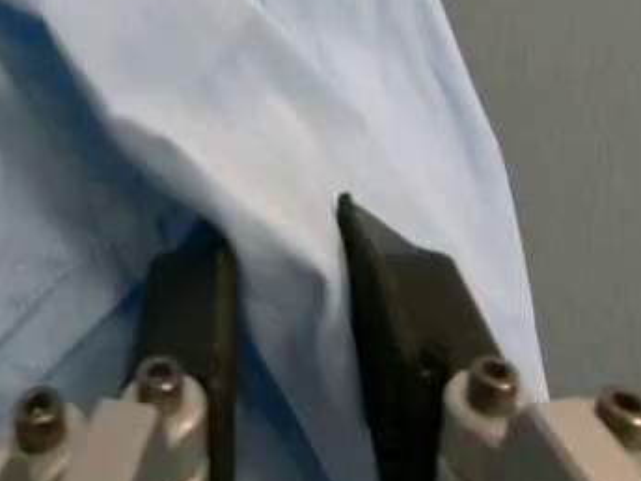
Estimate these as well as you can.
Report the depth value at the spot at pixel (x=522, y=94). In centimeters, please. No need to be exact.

48 centimeters

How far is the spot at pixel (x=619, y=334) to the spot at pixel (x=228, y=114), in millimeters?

379 millimeters

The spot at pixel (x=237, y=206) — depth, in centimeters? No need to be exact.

12 centimeters

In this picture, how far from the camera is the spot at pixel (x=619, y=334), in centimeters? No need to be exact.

43 centimeters

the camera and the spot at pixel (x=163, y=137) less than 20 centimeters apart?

Yes

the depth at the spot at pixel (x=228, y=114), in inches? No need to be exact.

5 inches

